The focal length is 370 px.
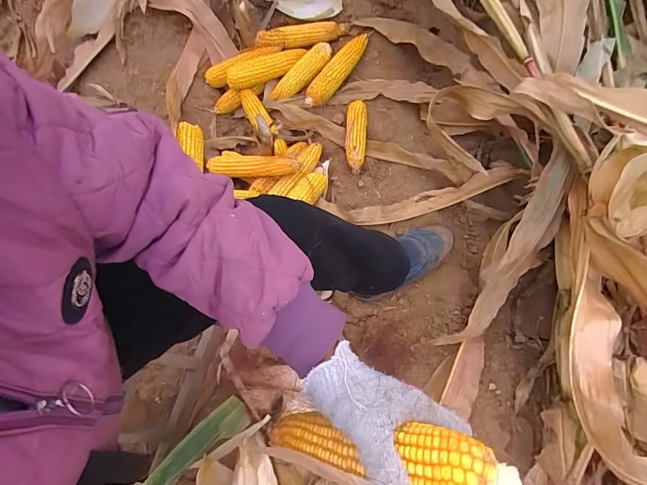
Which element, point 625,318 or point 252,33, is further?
point 252,33

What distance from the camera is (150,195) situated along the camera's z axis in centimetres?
29.5

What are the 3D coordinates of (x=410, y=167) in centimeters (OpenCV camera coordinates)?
(18.8, -16.2, 80.5)

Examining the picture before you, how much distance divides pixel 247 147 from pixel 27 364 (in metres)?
0.757

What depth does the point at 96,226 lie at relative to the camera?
266 mm

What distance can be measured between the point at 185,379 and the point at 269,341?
21.67 inches

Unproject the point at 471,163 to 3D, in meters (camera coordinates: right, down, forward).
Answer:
(0.263, -0.140, 0.662)

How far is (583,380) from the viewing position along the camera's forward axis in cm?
44.1

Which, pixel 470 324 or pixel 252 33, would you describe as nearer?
pixel 470 324

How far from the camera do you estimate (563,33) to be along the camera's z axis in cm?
66.5

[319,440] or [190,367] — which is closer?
[319,440]

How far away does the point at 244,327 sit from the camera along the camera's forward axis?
0.312 metres

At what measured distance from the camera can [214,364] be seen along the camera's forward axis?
0.756 meters

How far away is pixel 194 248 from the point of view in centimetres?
30.8

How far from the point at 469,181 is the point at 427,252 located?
17.7 centimetres

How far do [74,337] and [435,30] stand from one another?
3.247 feet

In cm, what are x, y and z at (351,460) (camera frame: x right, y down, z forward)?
(2.2, 17.0, 29.1)

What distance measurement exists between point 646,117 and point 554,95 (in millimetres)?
172

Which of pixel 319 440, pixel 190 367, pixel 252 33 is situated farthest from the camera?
pixel 252 33

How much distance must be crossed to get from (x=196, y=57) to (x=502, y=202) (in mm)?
839

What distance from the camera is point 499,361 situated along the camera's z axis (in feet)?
2.515

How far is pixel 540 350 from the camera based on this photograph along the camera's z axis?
826 millimetres

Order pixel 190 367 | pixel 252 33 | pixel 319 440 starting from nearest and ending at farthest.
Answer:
pixel 319 440 → pixel 190 367 → pixel 252 33
